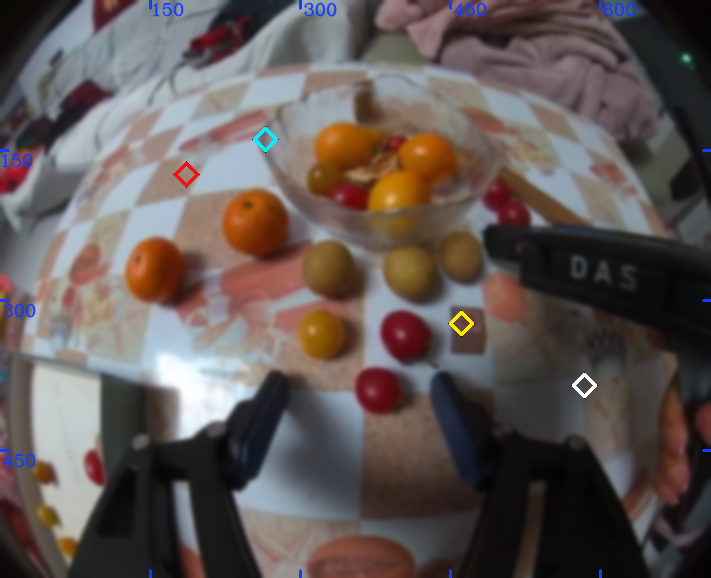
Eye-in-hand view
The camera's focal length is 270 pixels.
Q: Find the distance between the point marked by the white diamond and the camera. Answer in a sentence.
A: From where the picture was taken, the point marked by the white diamond is about 11.9 cm away.
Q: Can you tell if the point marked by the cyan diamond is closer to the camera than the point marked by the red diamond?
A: yes
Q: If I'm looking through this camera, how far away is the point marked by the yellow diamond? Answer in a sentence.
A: The distance between the lens and the point marked by the yellow diamond is 13.4 cm.
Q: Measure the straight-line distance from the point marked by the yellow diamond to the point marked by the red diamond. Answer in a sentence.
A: Going straight from the point marked by the yellow diamond to the point marked by the red diamond covers 23.3 cm.
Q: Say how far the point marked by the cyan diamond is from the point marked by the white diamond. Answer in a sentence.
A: The estimated distance from the point marked by the white diamond to the point marked by the cyan diamond is 22.7 cm.
